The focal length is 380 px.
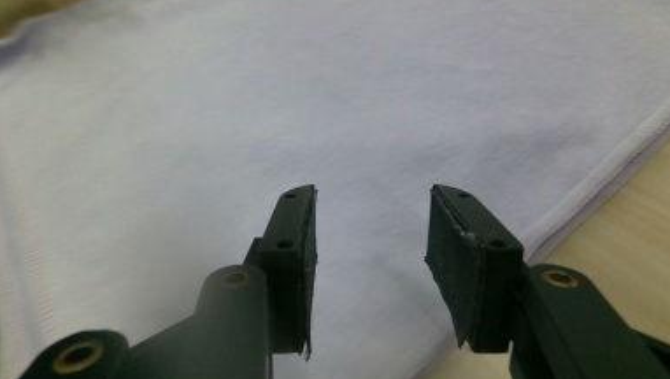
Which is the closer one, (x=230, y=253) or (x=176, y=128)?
(x=230, y=253)

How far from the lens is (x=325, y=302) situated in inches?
5.96

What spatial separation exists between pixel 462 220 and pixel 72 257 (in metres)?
0.19

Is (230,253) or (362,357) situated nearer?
(362,357)

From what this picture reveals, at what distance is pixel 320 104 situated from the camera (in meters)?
0.21

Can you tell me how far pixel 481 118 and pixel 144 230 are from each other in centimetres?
17.2

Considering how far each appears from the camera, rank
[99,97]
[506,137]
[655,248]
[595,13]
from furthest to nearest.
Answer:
[99,97] → [595,13] → [506,137] → [655,248]

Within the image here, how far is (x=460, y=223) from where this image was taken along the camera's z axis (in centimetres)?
8.3

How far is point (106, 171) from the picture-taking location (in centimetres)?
21.2

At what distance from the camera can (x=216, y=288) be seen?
0.221ft

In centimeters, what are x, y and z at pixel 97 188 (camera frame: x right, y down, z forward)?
(-12.8, 0.0, 20.7)

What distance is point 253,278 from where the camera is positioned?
2.75 inches

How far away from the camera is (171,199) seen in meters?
0.19

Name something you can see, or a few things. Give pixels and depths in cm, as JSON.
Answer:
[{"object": "towel", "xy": [320, 106], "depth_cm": 20.7}]

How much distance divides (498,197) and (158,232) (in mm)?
158

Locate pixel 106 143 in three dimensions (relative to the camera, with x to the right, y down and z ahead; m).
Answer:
(-0.134, -0.027, 0.224)

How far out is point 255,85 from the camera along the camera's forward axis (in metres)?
0.23
